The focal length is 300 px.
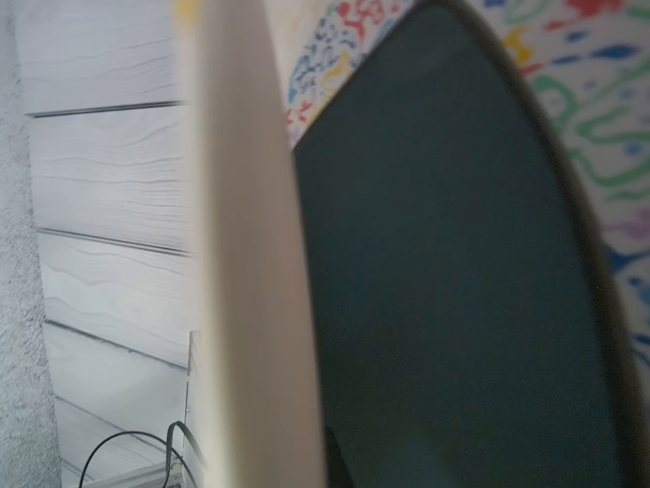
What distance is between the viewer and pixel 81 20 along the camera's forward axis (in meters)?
0.313

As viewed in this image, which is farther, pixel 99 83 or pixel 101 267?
pixel 101 267

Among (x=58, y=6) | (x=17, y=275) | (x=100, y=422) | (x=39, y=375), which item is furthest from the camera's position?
(x=100, y=422)

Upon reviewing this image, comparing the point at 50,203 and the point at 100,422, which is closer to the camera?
the point at 50,203

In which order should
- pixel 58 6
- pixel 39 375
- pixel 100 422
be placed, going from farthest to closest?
pixel 100 422 > pixel 39 375 > pixel 58 6

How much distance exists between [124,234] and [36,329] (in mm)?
176

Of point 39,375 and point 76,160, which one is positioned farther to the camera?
point 39,375

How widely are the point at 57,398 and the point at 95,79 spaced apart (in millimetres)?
441

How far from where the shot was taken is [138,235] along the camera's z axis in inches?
15.52

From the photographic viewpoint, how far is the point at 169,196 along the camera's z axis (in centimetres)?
40.3

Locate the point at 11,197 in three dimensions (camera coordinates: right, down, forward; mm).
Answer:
(-364, -51, 311)

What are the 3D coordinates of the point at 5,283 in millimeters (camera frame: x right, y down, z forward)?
(-405, 46, 332)

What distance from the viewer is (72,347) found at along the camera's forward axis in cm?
39.8

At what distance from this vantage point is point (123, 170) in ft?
1.197

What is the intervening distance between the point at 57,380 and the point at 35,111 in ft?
1.175

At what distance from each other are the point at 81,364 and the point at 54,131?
0.315 metres

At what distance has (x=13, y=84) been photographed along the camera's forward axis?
292mm

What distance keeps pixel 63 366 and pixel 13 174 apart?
266 mm

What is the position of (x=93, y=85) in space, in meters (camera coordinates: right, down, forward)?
(-0.270, -0.172, 0.330)

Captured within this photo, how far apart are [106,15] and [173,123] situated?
0.117m

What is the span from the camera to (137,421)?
1.596 feet

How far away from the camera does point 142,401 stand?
1.577 ft

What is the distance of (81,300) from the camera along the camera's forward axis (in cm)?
38.3
